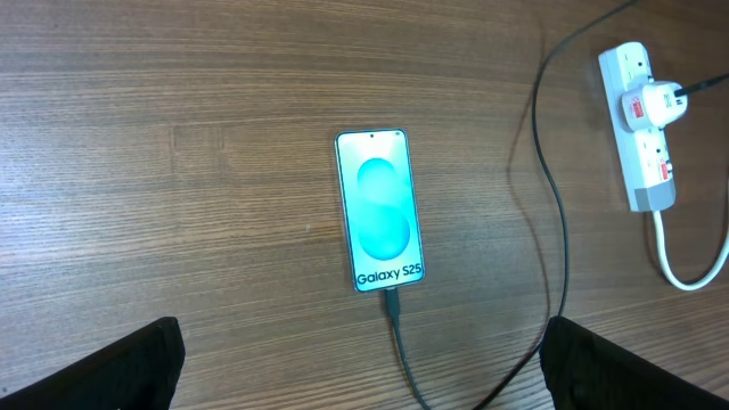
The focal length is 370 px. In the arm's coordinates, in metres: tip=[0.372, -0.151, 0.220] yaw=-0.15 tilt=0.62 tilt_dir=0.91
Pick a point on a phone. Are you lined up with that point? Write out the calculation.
Phone: at (373, 153)
Where the gripper would land if lowered vertically: (274, 264)
Gap right in the picture ≈ 0.085 m
Gap up in the picture ≈ 0.101 m
Picture right, in the arm's axes = (cos(yaw), sin(yaw)) = (cos(-0.15), sin(-0.15)) = (0.989, -0.149)
Picture up, in the arm's axes = (-sin(yaw), cos(yaw)) = (0.149, 0.989)
Move = gap right × picture right + gap up × picture up = 0.085 × (0.989, -0.149) + 0.101 × (0.149, 0.989) = (0.099, 0.087) m
New position = tip + move = (0.372, -0.151) + (0.099, 0.087) = (0.471, -0.064) m
Length of the move = √(0.099² + 0.087²) = 0.132 m
Lined up (within 0.02 m)? 0.132 ≥ 0.02, so no
